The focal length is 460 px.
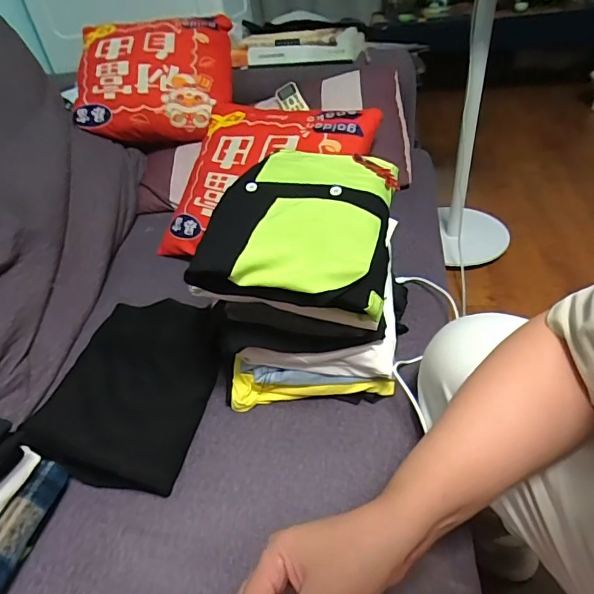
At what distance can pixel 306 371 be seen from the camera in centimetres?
60.5

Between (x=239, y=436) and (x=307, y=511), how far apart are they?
13.0 centimetres

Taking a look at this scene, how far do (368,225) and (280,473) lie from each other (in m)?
0.31

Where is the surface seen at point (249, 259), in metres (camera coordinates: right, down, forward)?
(-0.051, -0.041, 0.489)

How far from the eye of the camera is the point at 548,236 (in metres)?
1.48

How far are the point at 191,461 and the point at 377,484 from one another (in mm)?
234

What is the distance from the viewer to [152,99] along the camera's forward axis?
94.3 centimetres

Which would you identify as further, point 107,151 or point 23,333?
point 107,151

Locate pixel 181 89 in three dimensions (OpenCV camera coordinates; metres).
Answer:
(-0.240, -0.430, 0.949)

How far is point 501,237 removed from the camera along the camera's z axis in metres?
1.45

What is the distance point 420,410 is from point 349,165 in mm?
325

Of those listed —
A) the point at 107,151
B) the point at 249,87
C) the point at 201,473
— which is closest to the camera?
the point at 201,473

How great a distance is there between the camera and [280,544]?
32.3 cm

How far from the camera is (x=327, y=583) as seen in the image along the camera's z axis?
0.30 metres

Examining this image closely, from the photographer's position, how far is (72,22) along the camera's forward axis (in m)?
1.28

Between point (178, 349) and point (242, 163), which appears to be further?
point (242, 163)

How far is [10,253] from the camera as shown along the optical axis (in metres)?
0.71

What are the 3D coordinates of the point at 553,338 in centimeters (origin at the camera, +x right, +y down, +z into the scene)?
(21.7, 3.5, 38.8)

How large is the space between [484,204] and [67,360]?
142.7 centimetres

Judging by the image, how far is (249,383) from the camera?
0.62 meters

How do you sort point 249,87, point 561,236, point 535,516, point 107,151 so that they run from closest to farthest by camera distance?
point 535,516, point 107,151, point 249,87, point 561,236

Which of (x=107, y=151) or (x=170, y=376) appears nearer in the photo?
(x=170, y=376)

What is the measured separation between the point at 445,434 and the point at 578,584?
0.19 metres
